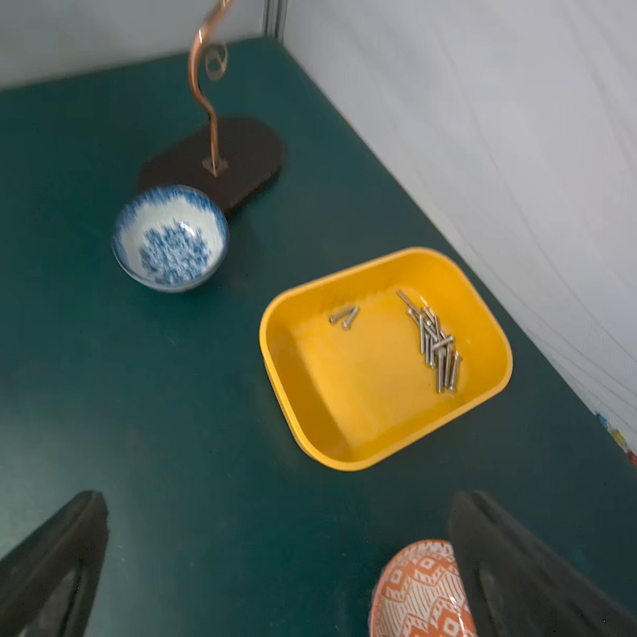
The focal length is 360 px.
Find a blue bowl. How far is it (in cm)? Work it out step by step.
Pixel: (171, 237)
Opposite edges: (127, 273), (215, 204)
Span in pixels = sqrt((215 - 127)^2 + (273 - 204)^2) = 112 px
True span: about 12.5 cm
Distance from the camera = focal length * true span / span in pixels = 360 * 12.5 / 112 = 40.2 cm
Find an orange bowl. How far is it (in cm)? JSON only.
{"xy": [420, 591], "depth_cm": 31.2}
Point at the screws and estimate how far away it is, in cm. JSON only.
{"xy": [437, 346], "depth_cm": 43.9}
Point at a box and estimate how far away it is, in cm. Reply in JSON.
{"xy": [347, 396], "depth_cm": 40.3}
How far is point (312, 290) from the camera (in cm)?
40.0
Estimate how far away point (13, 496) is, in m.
0.31
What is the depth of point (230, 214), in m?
0.48
